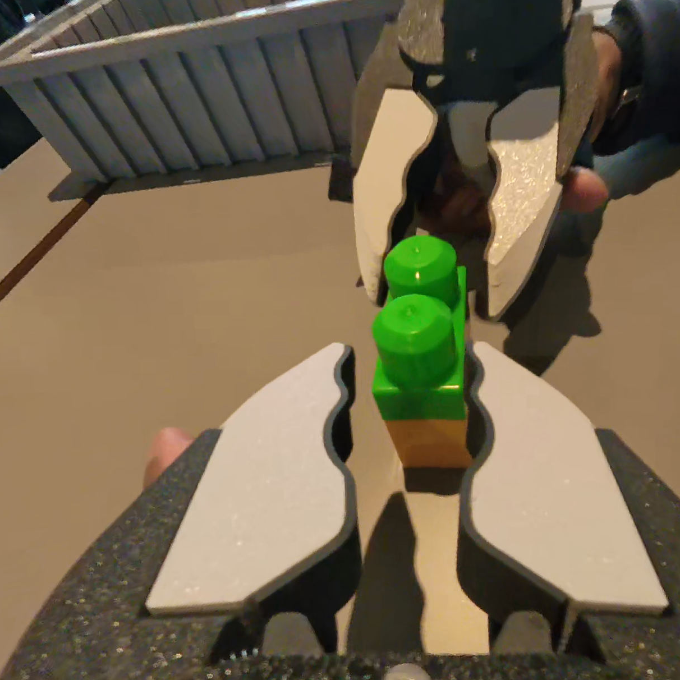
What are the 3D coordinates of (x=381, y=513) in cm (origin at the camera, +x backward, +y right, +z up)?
(-18.0, 1.8, -7.3)

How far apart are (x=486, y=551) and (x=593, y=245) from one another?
0.799 feet

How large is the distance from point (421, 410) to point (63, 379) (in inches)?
9.40

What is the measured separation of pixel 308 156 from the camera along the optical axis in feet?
1.379

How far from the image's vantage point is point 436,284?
0.159m

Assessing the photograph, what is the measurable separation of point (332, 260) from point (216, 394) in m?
0.116

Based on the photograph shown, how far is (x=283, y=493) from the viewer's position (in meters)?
0.078

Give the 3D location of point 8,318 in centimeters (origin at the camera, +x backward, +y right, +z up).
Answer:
(-36.4, -22.7, 1.1)

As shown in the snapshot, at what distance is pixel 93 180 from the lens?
0.494 m

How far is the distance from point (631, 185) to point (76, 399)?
362mm

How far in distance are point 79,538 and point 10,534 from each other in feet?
0.125

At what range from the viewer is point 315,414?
0.318 ft

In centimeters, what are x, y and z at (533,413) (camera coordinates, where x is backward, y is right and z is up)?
(-9.0, 4.2, -1.6)

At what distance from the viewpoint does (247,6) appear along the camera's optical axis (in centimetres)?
57.5

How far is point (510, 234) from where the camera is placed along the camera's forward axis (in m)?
0.168

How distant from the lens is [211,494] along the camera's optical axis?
0.080m

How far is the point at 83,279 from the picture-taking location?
0.377 metres
